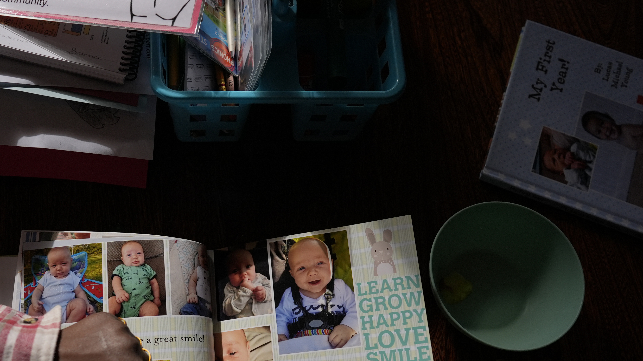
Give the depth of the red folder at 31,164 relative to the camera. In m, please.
About 0.630 m from the camera.

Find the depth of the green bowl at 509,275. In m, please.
I'd say 0.620 m.

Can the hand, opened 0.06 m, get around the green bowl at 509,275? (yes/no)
no

